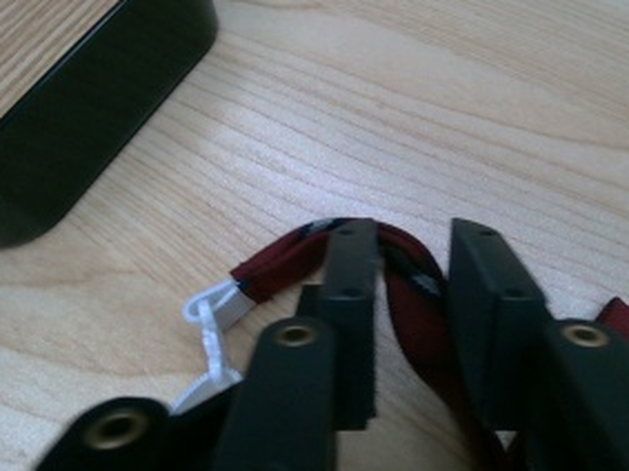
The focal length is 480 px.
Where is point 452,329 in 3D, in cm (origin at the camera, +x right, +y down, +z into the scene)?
(2.6, 1.8, 8.8)

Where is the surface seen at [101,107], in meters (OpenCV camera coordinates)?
(-0.050, -0.030, 0.122)

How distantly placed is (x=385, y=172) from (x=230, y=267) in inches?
1.80

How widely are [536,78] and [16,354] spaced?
14.9 centimetres

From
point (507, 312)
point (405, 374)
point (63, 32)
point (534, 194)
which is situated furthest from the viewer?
point (63, 32)

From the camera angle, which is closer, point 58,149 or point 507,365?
point 507,365

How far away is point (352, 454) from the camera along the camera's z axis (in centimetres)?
9.9

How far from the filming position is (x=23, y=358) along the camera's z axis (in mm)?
116

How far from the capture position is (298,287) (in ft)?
0.328

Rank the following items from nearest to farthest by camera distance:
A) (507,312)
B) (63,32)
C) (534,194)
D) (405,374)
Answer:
(507,312), (405,374), (534,194), (63,32)

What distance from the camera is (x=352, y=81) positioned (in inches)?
5.41

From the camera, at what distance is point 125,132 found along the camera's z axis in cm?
13.3

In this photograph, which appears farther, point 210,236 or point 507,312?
point 210,236

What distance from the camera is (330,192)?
0.406 ft

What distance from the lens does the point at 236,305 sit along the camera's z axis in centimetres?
11.2

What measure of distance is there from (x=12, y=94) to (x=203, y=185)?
57mm

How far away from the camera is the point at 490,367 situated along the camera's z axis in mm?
71

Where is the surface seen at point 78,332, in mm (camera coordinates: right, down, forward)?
(-53, 22, 117)

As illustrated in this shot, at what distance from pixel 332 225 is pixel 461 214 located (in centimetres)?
3.7

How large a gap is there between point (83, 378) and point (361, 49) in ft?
0.366

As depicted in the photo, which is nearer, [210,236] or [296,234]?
[296,234]

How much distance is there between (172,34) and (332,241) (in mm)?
78

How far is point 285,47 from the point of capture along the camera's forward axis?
14.5 cm
